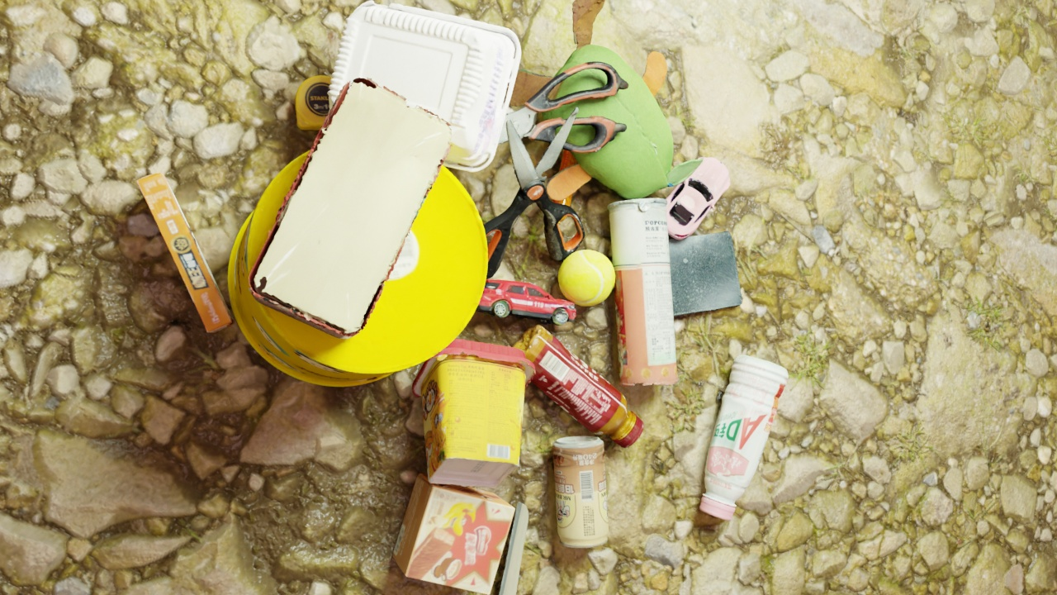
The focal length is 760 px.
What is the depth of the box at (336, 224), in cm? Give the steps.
Edge pixels: (402, 97), (295, 318)
Real size ≈ 17.2 cm
Size in pixels = √((402 − 295)² + (318 − 97)²) = 246 px
Depth = focal length × real size ÷ size in pixels = 760 × 17.2 ÷ 246 = 53.1 cm
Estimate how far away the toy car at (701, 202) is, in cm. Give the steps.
Edge pixels: (723, 163), (668, 234)
Real size ≈ 11.0 cm
Size in pixels = √((723 − 668)² + (234 − 163)²) = 90 px
Depth = focal length × real size ÷ size in pixels = 760 × 11.0 ÷ 90 = 92.9 cm
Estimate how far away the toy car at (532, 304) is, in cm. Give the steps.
Edge pixels: (481, 296), (576, 307)
Real size ≈ 10.7 cm
Size in pixels = √((576 − 481)² + (307 − 296)²) = 96 px
Depth = focal length × real size ÷ size in pixels = 760 × 10.7 ÷ 96 = 84.7 cm
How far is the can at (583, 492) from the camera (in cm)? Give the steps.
Edge pixels: (577, 436), (584, 548)
Real size ≈ 12.8 cm
Size in pixels = √((584 − 577)² + (548 − 436)²) = 112 px
Depth = focal length × real size ÷ size in pixels = 760 × 12.8 ÷ 112 = 86.9 cm
